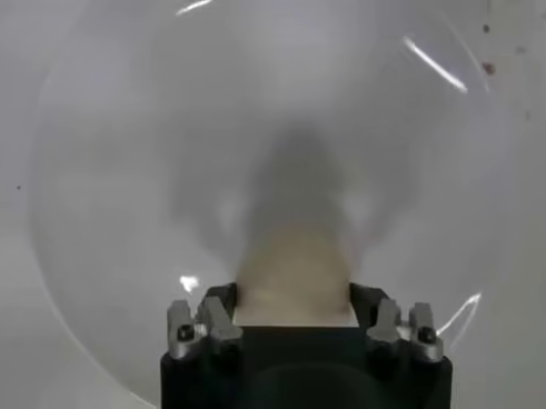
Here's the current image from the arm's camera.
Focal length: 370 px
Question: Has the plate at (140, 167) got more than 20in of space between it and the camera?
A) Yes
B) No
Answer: B) No

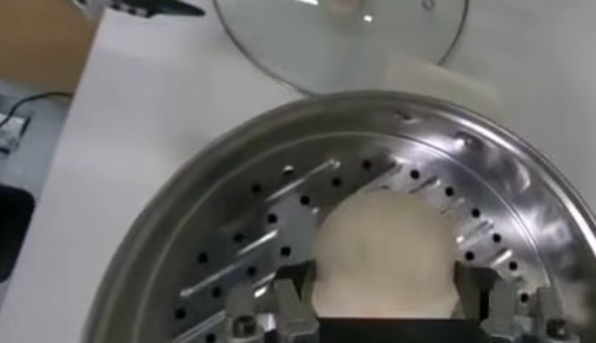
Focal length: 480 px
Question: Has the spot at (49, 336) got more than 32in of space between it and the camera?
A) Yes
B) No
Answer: B) No

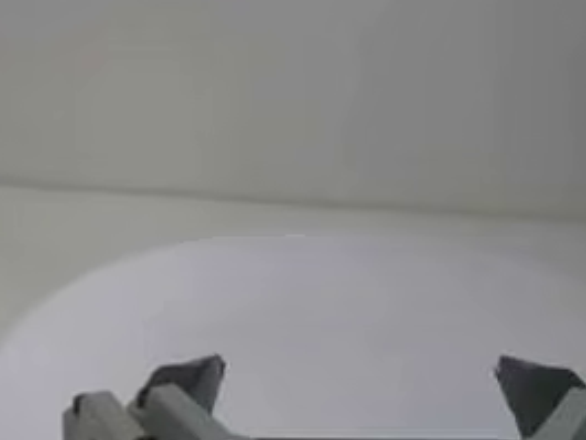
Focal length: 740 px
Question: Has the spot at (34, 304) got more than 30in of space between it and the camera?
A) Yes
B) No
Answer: B) No

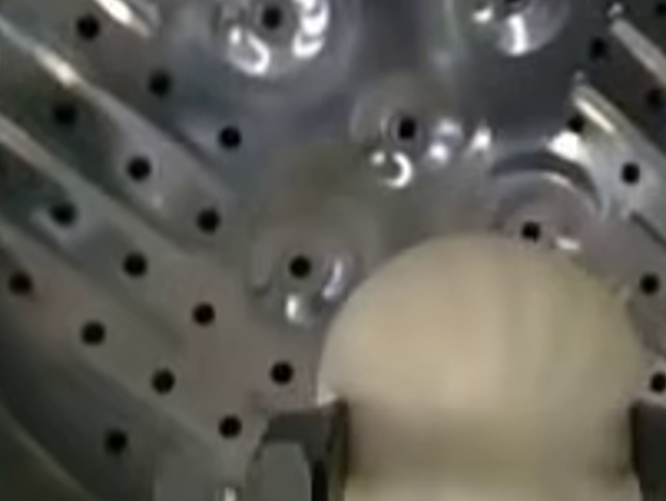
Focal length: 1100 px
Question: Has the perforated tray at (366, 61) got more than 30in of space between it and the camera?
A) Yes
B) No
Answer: B) No

